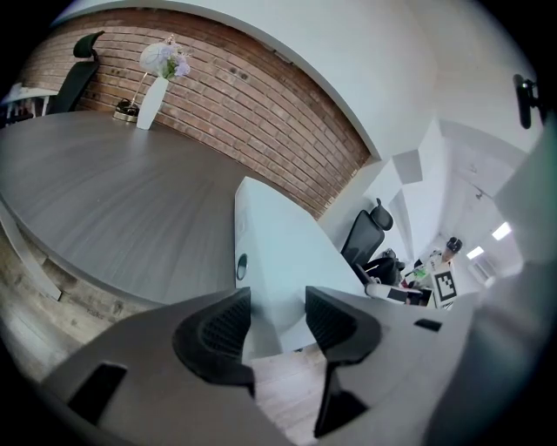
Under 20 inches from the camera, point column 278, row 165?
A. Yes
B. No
B. No
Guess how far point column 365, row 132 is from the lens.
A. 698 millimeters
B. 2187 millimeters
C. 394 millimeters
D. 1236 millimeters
A. 698 millimeters
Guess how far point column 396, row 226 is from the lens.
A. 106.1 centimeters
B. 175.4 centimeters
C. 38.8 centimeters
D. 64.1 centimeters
B. 175.4 centimeters
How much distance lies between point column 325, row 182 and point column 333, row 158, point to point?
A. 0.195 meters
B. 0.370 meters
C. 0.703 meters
A. 0.195 meters
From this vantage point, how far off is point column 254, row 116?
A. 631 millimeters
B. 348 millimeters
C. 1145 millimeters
A. 631 millimeters
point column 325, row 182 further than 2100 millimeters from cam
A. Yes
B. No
B. No
